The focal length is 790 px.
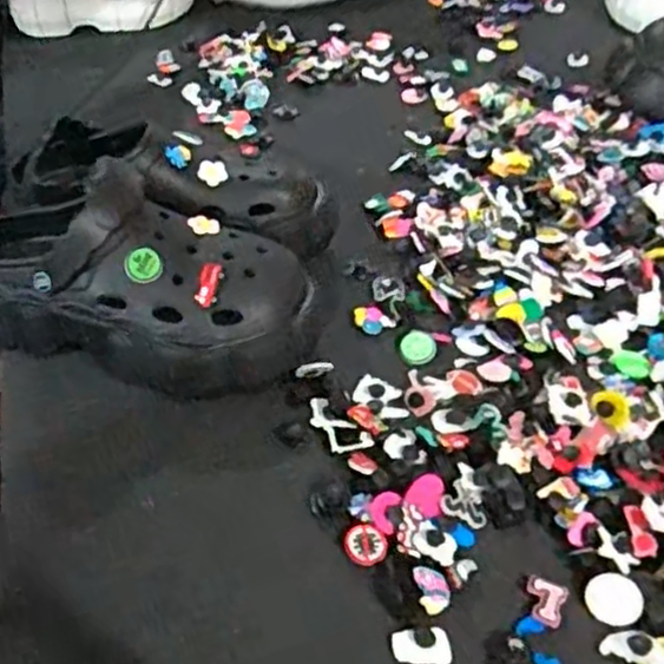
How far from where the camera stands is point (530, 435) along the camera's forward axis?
547 mm

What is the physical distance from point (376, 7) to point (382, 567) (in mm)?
776

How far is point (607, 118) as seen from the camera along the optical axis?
0.816 meters

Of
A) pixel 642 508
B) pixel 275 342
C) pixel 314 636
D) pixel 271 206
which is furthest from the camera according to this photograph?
pixel 271 206

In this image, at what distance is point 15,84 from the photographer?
106.9 cm

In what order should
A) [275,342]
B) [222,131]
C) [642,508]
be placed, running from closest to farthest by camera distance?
[642,508]
[275,342]
[222,131]

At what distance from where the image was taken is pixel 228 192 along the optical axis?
0.629 m

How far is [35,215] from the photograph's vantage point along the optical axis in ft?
1.977

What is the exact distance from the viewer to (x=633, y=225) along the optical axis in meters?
0.719

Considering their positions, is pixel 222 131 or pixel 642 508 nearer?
pixel 642 508

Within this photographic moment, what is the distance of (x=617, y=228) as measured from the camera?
28.26 inches

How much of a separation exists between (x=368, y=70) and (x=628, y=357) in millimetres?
492

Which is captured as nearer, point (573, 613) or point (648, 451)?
point (573, 613)

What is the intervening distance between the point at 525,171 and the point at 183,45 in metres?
0.509

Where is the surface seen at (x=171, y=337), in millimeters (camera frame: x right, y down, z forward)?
(-115, 4, 546)

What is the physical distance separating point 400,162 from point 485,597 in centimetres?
46.6

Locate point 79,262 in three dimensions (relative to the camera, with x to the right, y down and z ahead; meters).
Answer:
(-0.180, -0.049, 0.535)

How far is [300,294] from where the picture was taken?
57.7 cm

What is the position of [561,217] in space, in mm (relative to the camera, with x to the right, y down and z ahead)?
(184, -95, 711)

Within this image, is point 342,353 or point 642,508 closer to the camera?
point 642,508

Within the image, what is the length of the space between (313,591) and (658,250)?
0.403 meters

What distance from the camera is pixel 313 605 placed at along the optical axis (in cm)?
45.5

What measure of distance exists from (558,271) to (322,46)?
1.512 feet
